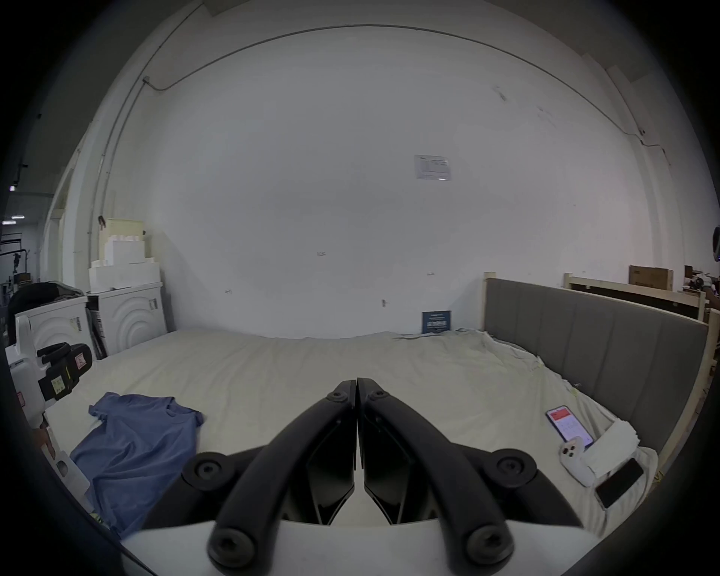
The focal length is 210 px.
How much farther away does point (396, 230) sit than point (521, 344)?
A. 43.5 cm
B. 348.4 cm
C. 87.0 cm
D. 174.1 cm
A

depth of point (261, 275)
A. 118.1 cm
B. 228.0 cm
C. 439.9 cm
A

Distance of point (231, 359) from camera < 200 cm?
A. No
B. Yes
B

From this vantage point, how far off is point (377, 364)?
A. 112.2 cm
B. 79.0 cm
B

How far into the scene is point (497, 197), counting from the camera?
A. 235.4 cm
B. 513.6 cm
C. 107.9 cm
C

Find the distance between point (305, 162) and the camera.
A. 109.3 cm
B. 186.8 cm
A

